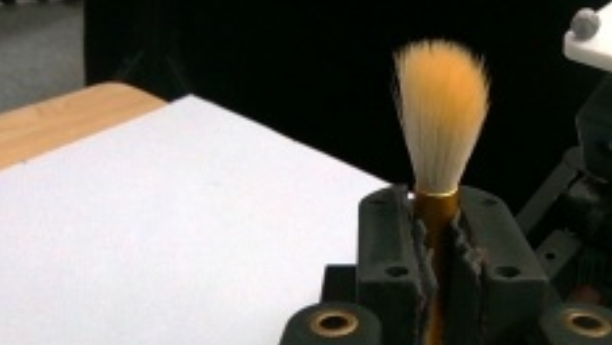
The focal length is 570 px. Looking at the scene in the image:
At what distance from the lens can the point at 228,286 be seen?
0.38m

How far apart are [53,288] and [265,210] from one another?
0.17 metres

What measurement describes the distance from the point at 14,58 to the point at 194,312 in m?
1.93

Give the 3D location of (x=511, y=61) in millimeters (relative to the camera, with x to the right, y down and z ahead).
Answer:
(355, -192, 961)

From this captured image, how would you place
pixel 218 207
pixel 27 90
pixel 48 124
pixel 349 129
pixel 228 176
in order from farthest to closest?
pixel 27 90 > pixel 349 129 > pixel 48 124 > pixel 228 176 > pixel 218 207

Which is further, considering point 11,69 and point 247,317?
point 11,69

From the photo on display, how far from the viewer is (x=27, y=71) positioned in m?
1.96

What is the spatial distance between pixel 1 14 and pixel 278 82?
1.52 m

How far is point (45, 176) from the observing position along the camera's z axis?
17.69 inches

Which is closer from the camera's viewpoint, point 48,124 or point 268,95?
point 48,124

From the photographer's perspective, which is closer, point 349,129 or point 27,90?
point 349,129

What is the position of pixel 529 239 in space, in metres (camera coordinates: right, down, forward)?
(0.071, 0.021, 0.172)

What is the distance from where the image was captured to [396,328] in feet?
0.26

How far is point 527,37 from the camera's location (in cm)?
93.5

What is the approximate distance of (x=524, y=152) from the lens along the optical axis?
990 millimetres

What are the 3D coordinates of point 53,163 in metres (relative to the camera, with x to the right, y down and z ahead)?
(-0.193, -0.006, 0.467)

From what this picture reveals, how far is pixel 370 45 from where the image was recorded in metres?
1.11

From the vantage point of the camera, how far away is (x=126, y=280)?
37.1 cm

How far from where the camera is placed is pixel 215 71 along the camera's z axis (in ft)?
4.61

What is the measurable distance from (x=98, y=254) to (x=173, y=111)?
224 mm

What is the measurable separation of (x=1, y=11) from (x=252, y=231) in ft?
7.42

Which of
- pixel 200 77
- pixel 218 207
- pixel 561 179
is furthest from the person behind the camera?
pixel 200 77

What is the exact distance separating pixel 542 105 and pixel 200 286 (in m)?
0.77
